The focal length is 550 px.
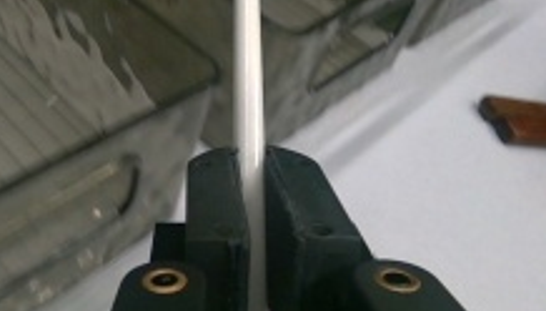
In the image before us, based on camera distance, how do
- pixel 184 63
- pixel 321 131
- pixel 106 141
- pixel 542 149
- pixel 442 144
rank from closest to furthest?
pixel 106 141, pixel 184 63, pixel 321 131, pixel 442 144, pixel 542 149

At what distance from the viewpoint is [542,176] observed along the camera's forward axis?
32.0 centimetres

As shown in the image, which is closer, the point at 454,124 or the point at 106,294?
the point at 106,294

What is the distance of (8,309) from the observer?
0.16 meters

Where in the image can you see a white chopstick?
[246, 46]

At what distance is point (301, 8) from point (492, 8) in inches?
6.66

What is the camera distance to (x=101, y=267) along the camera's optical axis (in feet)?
0.65

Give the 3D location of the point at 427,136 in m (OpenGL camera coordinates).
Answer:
(0.083, 0.010, -0.312)

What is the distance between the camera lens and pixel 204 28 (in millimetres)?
217

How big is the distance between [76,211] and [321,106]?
15.8cm

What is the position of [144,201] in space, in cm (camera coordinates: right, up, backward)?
(-4.5, -1.6, -18.5)

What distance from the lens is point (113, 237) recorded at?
0.19 metres

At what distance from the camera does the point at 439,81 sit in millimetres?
353

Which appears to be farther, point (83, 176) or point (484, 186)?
point (484, 186)

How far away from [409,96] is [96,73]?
0.19 m

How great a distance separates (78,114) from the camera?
0.785ft

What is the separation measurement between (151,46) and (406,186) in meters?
0.15

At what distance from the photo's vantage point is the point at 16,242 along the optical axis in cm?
13.6
